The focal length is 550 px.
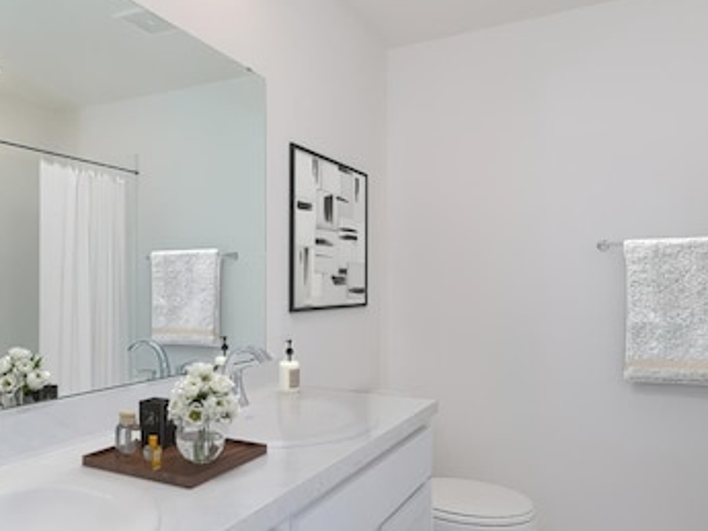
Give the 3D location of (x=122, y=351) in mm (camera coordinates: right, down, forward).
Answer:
(-577, 219, 1357)

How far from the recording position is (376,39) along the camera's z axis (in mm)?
2678

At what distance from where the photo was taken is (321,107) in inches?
86.5

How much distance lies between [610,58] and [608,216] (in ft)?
2.13

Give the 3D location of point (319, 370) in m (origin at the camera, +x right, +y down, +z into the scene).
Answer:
(-0.14, 0.41, 2.12)

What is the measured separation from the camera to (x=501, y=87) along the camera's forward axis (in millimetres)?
2539

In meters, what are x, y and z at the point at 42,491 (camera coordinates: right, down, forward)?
(-0.54, 0.39, 0.92)

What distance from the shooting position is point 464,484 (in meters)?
2.17

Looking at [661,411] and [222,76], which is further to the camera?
[661,411]

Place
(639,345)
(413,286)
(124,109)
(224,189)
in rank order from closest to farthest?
(124,109) → (224,189) → (639,345) → (413,286)

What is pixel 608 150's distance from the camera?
2.32 meters

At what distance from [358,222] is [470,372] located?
85 cm

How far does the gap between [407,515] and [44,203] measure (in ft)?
3.77

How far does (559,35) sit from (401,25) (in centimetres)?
68

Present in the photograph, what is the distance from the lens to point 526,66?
98.3 inches

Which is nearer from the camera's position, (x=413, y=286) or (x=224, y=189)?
(x=224, y=189)

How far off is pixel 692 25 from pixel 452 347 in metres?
1.59

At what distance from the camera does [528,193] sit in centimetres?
245

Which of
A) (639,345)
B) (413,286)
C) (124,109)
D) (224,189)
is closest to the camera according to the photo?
(124,109)

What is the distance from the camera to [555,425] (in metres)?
2.33

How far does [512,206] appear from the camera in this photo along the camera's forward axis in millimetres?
2475

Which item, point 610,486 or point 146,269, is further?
point 610,486

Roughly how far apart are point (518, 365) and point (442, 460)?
58 cm
